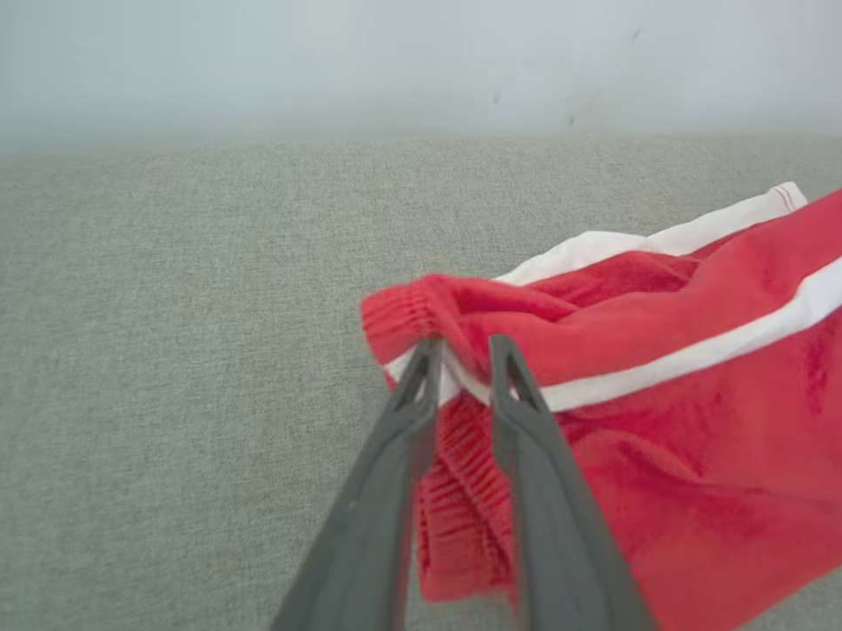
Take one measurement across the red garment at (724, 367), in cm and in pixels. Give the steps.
True size ~ 17.4 cm
Edges: (688, 224), (783, 598)
Apparent size = sqrt((783 - 688)**2 + (598 - 224)**2) = 386 px
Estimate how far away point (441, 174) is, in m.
0.249
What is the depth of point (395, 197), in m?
0.231
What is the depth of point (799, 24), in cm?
39.7
